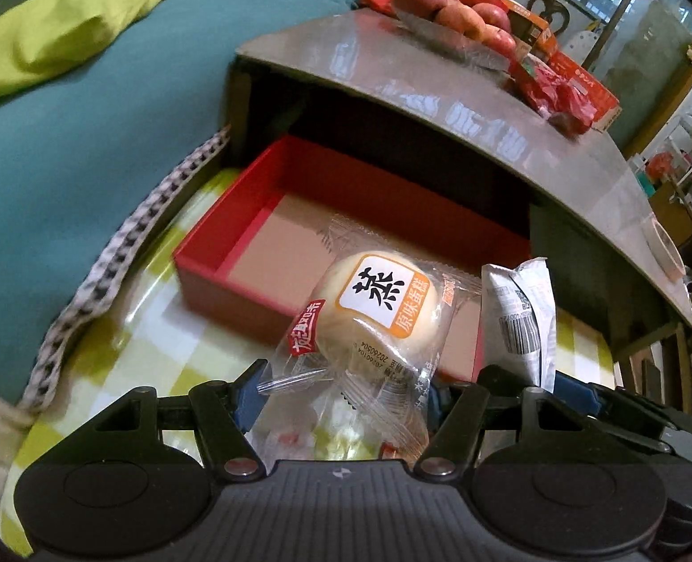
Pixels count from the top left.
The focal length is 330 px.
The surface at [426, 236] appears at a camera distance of 359 mm.
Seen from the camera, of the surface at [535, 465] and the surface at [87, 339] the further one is the surface at [87, 339].
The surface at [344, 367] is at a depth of 119 mm.
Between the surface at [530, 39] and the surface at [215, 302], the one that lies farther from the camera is the surface at [530, 39].
